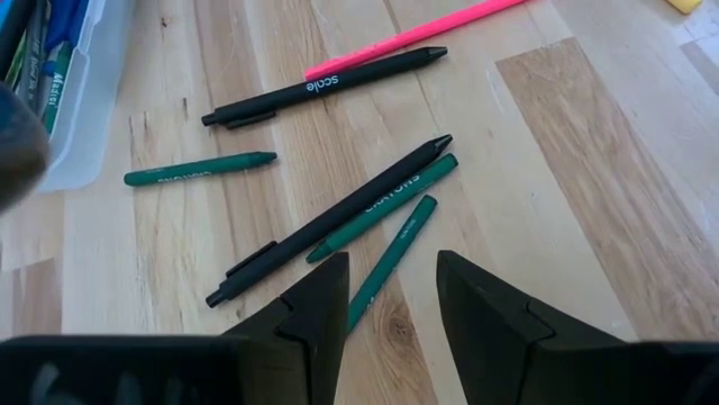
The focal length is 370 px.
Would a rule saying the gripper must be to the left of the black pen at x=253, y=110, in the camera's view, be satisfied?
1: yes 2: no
2: no

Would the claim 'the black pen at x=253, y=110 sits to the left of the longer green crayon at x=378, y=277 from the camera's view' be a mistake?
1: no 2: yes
1: no

